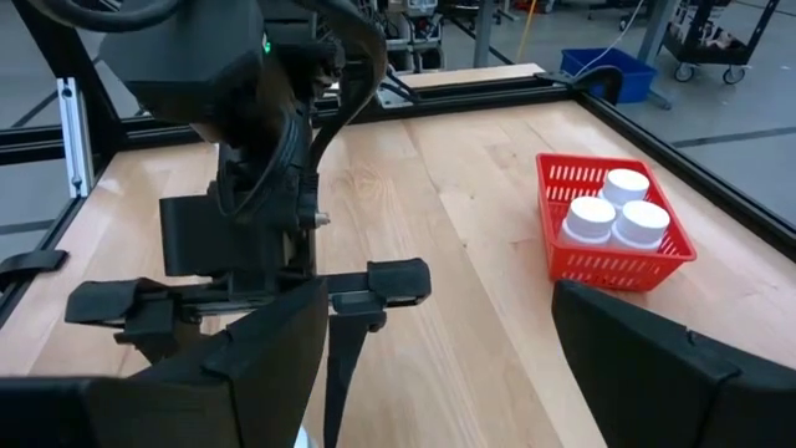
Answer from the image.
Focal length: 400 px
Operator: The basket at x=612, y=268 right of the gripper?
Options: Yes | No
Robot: Yes
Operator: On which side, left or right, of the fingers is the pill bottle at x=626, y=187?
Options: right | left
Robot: right
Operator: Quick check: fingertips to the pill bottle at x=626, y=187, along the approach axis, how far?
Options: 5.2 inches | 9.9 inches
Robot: 9.9 inches
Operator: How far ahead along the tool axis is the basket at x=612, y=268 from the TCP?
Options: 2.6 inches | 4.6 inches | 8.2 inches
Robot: 8.2 inches
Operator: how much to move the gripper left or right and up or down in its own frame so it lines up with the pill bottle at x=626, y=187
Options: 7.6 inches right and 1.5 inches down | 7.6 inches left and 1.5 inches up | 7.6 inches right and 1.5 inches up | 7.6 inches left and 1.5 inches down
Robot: 7.6 inches right and 1.5 inches down
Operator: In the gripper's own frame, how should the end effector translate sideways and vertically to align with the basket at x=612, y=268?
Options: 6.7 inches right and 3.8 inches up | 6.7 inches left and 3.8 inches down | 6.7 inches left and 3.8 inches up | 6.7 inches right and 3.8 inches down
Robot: 6.7 inches right and 3.8 inches down
